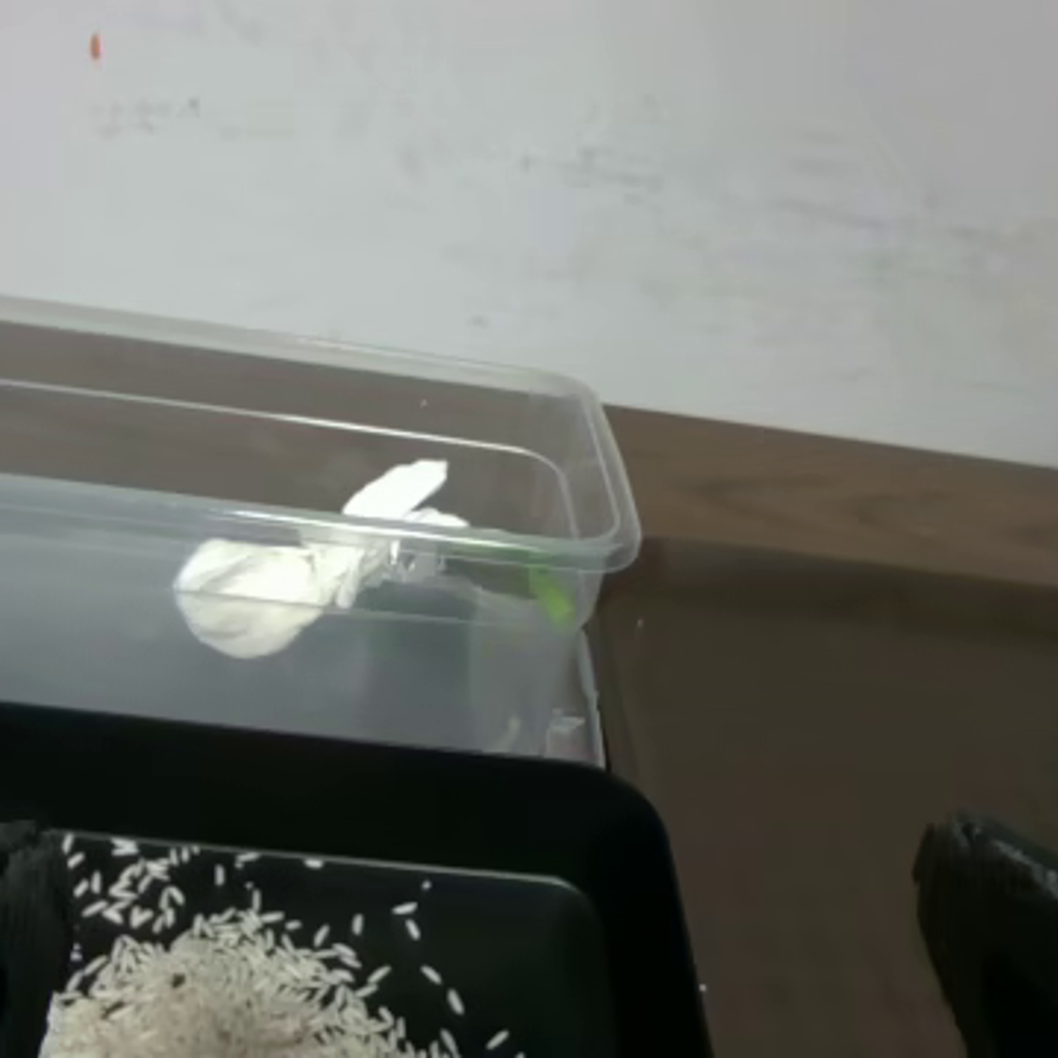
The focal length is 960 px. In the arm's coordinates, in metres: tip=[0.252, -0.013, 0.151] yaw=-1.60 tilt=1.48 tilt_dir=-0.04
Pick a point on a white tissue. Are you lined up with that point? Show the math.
White tissue: pixel (257, 589)
Where the gripper would land, going straight down: below the image
Error right in the image ≈ -0.052 m
Error up in the image ≈ 0.161 m
Image right, in the arm's axes = (cos(yaw), sin(yaw)) = (cos(-1.60), sin(-1.60)) = (-0.029, -1.000)
Image up, in the arm's axes = (-sin(yaw), cos(yaw)) = (1.000, -0.029)
Move = error right × image right + error up × image up = -0.052 × (-0.029, -1.000) + 0.161 × (1.000, -0.029) = (0.163, 0.047) m
New position = tip + move = (0.252, -0.013) + (0.163, 0.047) = (0.415, 0.034) m
Length of the move = √(0.163² + 0.047²) = 0.170 m
Lined up (within 0.02 m)? 0.170 ≥ 0.02, so no
